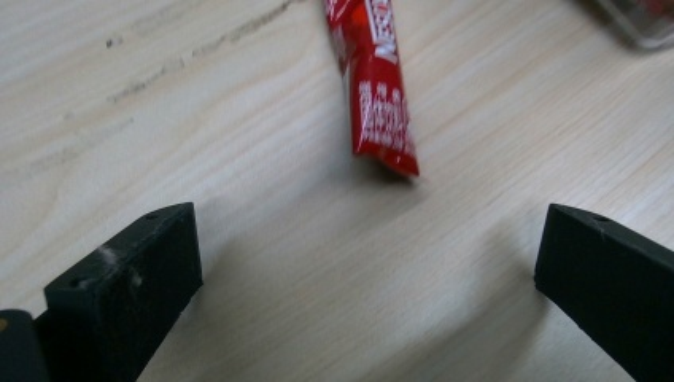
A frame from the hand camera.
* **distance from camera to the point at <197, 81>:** 120 mm.
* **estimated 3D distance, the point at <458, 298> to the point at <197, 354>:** 73 mm.
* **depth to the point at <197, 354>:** 92 mm.
